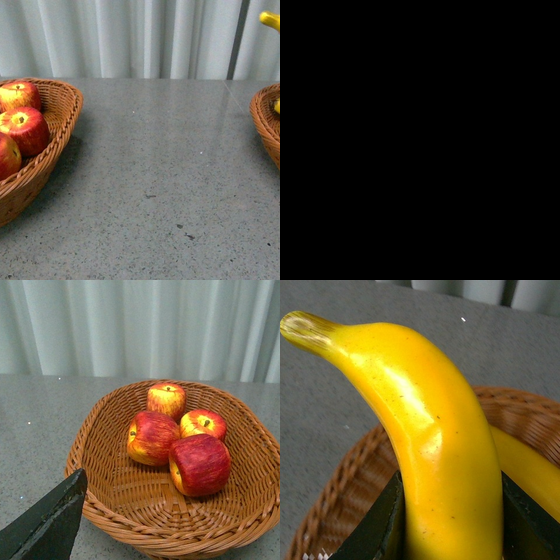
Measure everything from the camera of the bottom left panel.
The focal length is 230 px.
How far to the left or right of where the gripper is pointing is the basket at (108, 456)?
Answer: Just about 7.9 centimeters left.
How far to the left or right of where the gripper is pointing is the apples at (200, 464)?
Answer: Just about 3.2 centimeters right.
If the end effector travels 30 centimeters straight along where it's pointed, does it stop short of the basket at (108, 456)? True or false?
Answer: False.
Along the direction of approach, how far does the apples at (200, 464) lie ahead of the tips?
Answer: 10.6 centimeters in the pointing direction.
